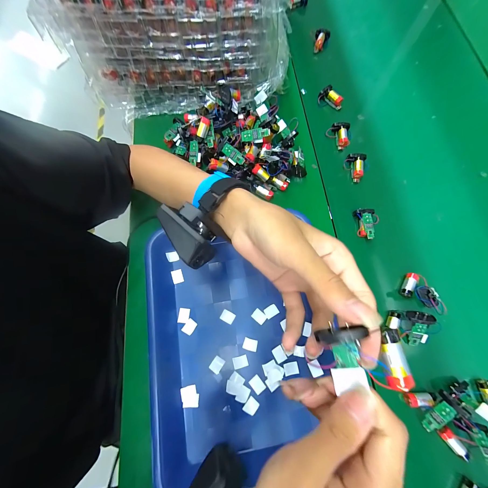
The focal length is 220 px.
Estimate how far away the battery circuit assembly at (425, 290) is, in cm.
32.3
